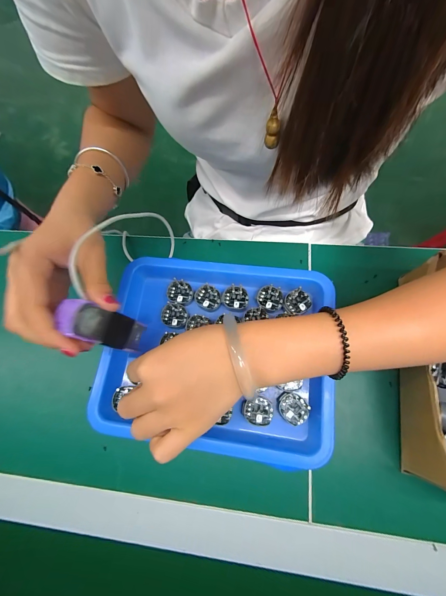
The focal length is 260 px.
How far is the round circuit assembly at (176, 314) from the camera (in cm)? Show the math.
Edges: (161, 312), (187, 319)
Actual span ≈ 2.9 cm
Span in the image = √((187 − 161)² + (319 − 312)²) = 27 px
Depth = focal length × actual span / span in the image = 260 × 2.9 / 27 = 27.9 cm
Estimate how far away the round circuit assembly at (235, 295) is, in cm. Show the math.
Edges: (221, 297), (248, 297)
Actual span ≈ 2.9 cm
Span in the image = 248 − 221 = 27 px
Depth = focal length × actual span / span in the image = 260 × 2.9 / 27 = 27.9 cm
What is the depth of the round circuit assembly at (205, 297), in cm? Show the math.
Edges: (207, 283), (207, 311)
Actual span ≈ 3.0 cm
Span in the image = 311 − 283 = 28 px
Depth = focal length × actual span / span in the image = 260 × 3.0 / 28 = 27.9 cm
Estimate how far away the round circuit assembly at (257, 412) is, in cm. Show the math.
Edges: (258, 395), (258, 426)
Actual span ≈ 2.9 cm
Span in the image = 426 − 395 = 31 px
Depth = focal length × actual span / span in the image = 260 × 2.9 / 31 = 24.3 cm
